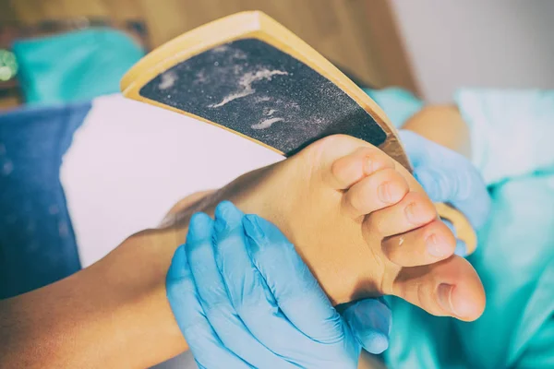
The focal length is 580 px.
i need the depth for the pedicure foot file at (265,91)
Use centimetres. 35.9 centimetres.
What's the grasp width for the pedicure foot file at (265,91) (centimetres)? 6.8 centimetres.
